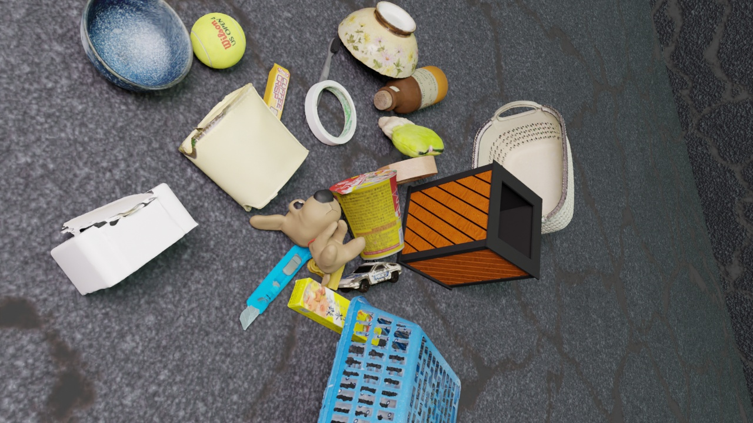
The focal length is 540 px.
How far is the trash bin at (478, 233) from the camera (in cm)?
86.8
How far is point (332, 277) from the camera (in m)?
0.719
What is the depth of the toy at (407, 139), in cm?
87.0
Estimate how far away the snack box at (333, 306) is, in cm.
73.6
